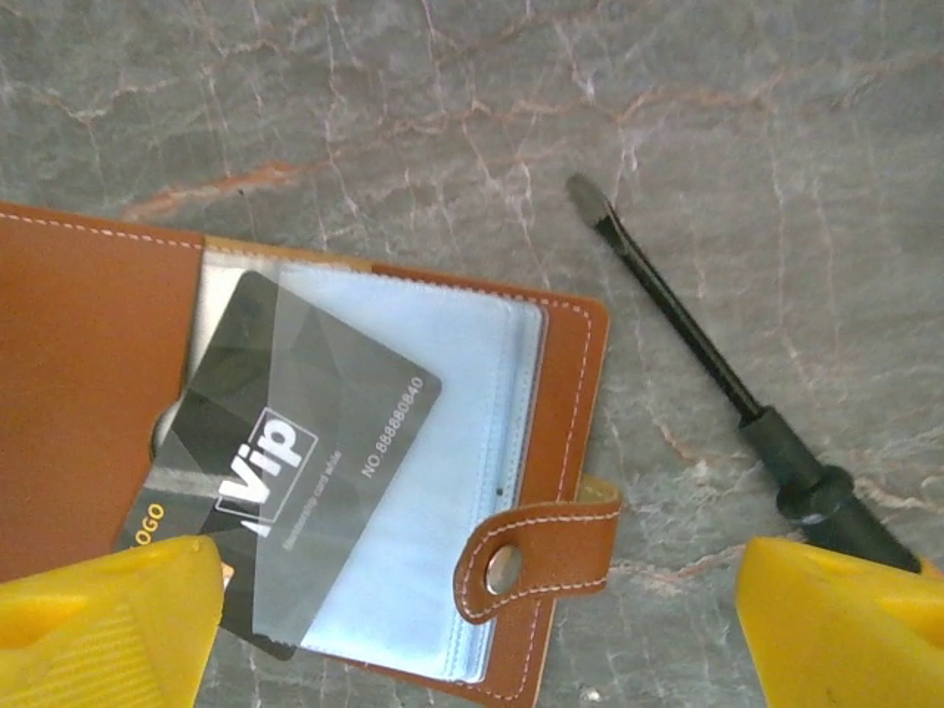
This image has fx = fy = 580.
In this image, how far are the gripper's fingertips from the tan-brown leather card holder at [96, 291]? Reply in plain English.
12.1 centimetres.
Is the arm lined up on the grey credit card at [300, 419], give or take 2 centimetres?
No.
Looking at this photo, what's the depth of the screwdriver? Reply in plain English.
11.6 centimetres from the camera.
What distance along the pointing axis separates the jaws from the grey credit card? Reply in plain English.
Around 4.9 centimetres forward.
Quick one: lateral offset from the jaws to the screwdriver? Reply in plain English.
6.8 centimetres to the right, roughly.
